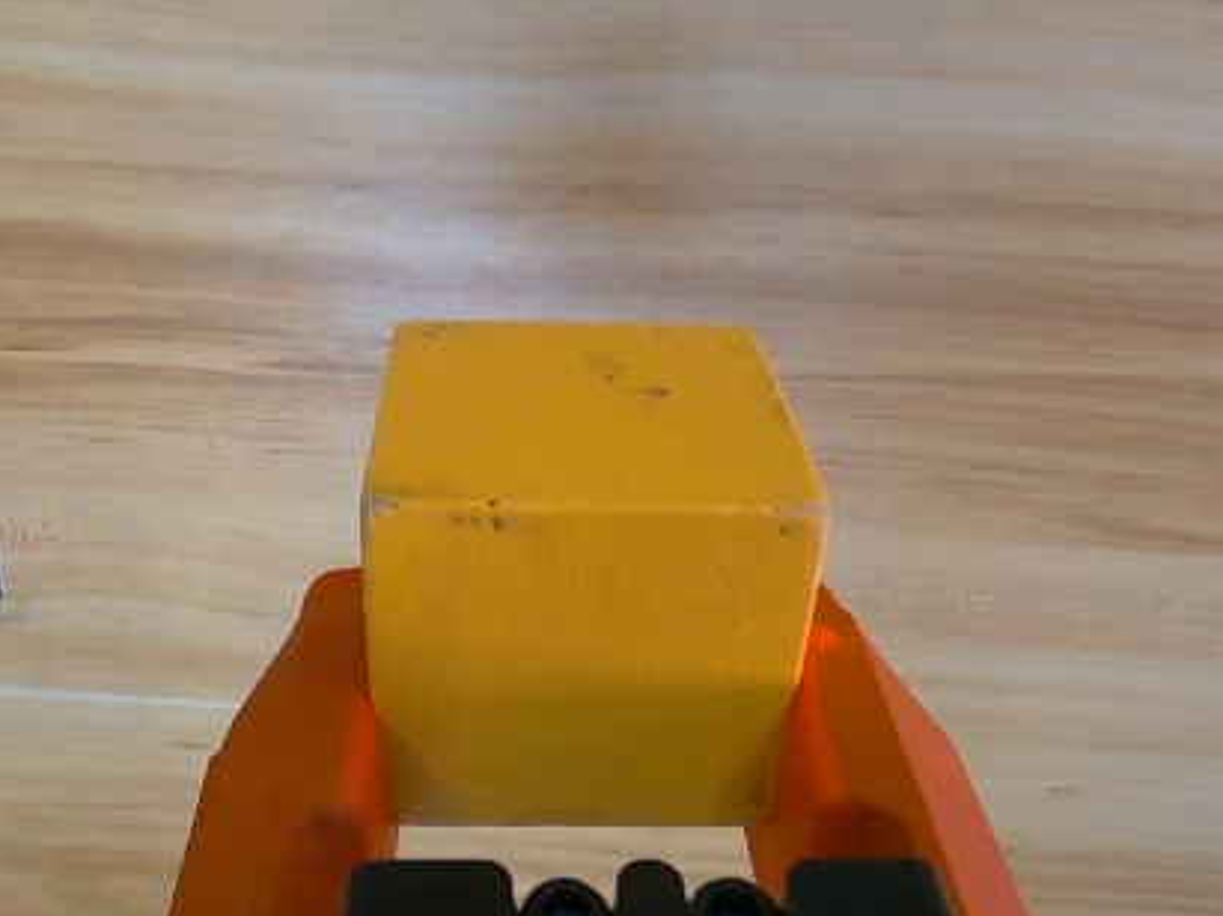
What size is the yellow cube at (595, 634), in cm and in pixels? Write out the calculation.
Real size ≈ 5.5 cm
Edge pixels: (595, 325), (595, 822)
Apparent size = 822 − 325 = 497 px
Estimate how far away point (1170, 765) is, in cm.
30.6
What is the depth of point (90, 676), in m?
0.31
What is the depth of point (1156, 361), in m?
0.26
